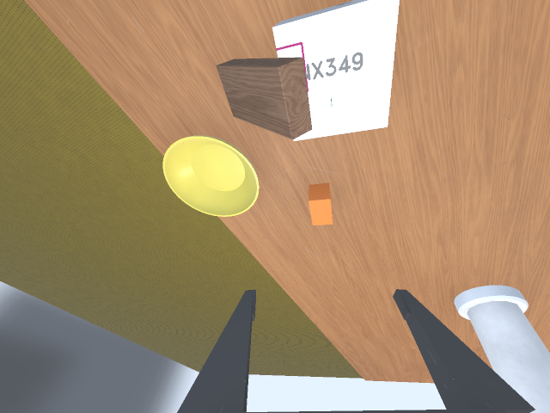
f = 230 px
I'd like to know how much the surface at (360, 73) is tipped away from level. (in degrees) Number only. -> 0
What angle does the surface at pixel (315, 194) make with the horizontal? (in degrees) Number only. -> 90
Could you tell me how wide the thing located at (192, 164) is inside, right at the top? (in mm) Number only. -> 103
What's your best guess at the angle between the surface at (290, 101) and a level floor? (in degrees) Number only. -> 41
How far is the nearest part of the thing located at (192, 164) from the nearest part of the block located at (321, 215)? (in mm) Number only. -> 56
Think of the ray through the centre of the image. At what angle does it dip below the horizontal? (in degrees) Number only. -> 47
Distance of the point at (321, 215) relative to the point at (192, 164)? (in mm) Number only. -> 164
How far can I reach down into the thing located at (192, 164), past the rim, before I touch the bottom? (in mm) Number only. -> 25
